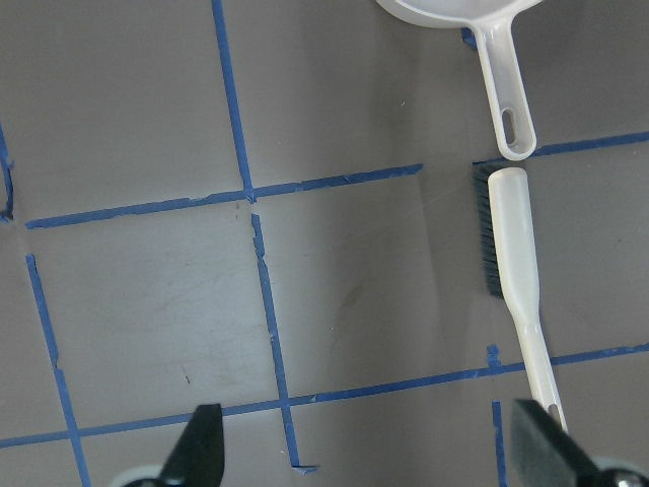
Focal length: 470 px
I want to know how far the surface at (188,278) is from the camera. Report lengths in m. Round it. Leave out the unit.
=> 0.50
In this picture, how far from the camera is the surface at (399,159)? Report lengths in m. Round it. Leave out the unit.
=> 0.49
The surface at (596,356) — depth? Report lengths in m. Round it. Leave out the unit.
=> 0.54
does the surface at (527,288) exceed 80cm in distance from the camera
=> No
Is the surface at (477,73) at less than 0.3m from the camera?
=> No
